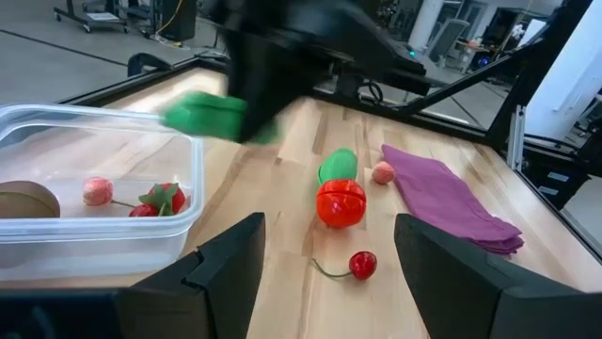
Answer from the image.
Would you say the brown ball at [24, 200] is less than 90 millimeters from the gripper's fingertips? Answer yes or no.
=> No
